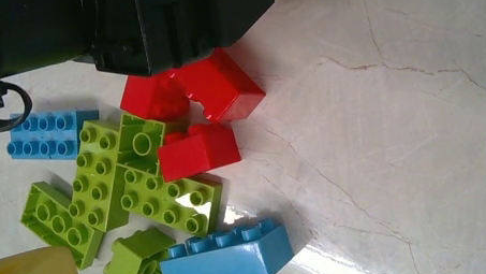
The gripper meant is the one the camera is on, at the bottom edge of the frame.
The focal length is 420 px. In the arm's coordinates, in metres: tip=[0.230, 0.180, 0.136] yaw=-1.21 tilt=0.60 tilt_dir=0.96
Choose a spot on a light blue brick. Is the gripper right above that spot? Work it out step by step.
Light blue brick: pixel (229, 256)
Spot straight below the gripper: (375, 183)
Offset right in the image ~ -0.067 m
Offset up in the image ~ -0.034 m
Image right, in the arm's axes = (cos(yaw), sin(yaw)) = (cos(-1.21), sin(-1.21)) = (0.353, -0.936)
Image up, in the arm's axes = (-sin(yaw), cos(yaw)) = (0.936, 0.353)
Move = offset right * image right + offset up * image up = -0.067 * (0.353, -0.936) + (-0.034) * (0.936, 0.353) = (-0.055, 0.051) m
New position = tip + move = (0.230, 0.180) + (-0.055, 0.051) = (0.175, 0.231) m
Length of the move = sqrt((-0.055)**2 + 0.051**2) = 0.075 m
Lined up (within 0.02 m)? 0.075 >= 0.02, so no
